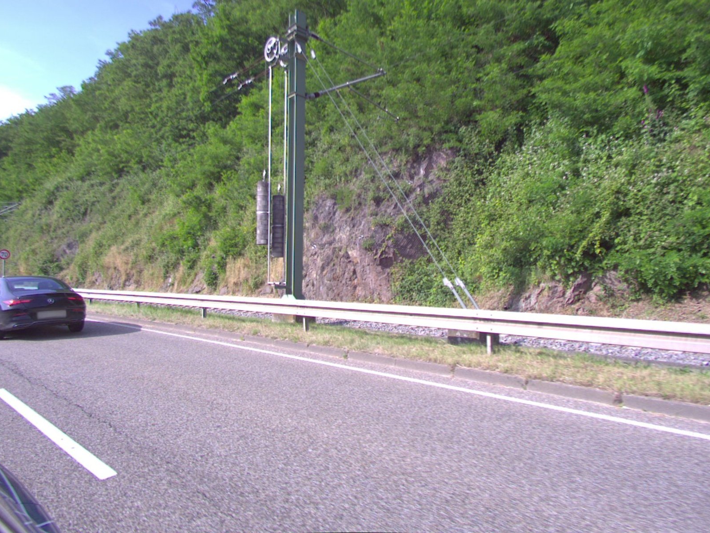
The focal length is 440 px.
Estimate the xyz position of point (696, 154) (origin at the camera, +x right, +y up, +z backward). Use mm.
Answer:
(9380, 2997, -12064)

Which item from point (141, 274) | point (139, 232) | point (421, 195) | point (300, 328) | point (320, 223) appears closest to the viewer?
point (300, 328)

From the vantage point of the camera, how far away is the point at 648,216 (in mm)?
12001

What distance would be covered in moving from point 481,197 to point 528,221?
451cm

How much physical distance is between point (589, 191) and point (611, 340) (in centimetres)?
911

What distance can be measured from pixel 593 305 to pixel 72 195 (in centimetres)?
5353

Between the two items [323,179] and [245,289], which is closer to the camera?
[323,179]

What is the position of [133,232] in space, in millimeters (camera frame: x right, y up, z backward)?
(-18465, 2762, -37079)

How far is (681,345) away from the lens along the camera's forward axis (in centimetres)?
471

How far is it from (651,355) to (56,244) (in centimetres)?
5324

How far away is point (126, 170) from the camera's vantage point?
153 ft

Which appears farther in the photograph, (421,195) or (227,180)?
(227,180)

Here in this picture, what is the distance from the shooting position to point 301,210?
36.3ft

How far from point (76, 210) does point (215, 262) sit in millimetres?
30767

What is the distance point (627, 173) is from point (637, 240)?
1.98m

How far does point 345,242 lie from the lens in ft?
65.2

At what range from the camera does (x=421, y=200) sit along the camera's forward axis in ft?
61.0

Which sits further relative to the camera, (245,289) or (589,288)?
(245,289)

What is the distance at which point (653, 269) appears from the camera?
11.5 meters

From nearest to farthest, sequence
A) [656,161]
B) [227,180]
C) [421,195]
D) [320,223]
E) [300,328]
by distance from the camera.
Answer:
[300,328]
[656,161]
[421,195]
[320,223]
[227,180]

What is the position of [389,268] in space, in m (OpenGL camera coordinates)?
(1.49, -0.11, -18.72)

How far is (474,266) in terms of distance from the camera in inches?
647

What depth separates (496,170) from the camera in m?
18.0
